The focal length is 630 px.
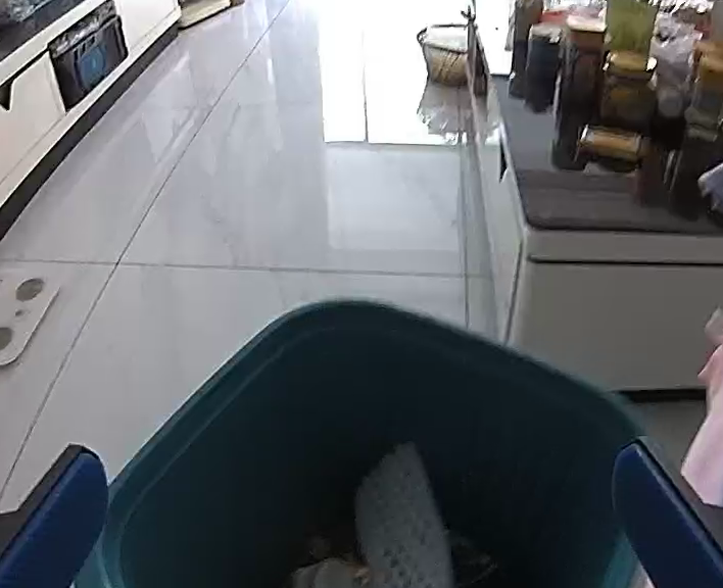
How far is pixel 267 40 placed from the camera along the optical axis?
8.108 feet

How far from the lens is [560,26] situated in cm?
104.6

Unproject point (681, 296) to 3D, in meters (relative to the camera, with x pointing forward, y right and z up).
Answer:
(0.836, 0.468, -0.007)

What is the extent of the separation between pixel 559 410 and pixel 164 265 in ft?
4.145

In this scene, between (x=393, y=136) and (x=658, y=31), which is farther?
(x=393, y=136)

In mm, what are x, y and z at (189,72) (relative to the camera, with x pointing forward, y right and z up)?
(2268, -668, 853)

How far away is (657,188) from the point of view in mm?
845

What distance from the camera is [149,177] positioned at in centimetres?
170.7

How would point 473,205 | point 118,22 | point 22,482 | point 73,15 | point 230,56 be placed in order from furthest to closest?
point 230,56 → point 118,22 → point 73,15 → point 473,205 → point 22,482

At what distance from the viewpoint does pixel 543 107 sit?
1039 millimetres

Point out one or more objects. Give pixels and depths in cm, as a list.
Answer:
- teal plastic bin (191,489): 26.6 cm

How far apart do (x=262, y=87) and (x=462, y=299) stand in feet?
4.053

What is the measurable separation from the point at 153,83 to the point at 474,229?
1446 mm

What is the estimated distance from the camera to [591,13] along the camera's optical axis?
3.678 ft

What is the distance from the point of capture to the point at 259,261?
4.605 ft

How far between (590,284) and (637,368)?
22.8cm

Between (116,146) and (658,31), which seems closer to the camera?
(658,31)

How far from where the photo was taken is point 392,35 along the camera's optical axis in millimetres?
2436
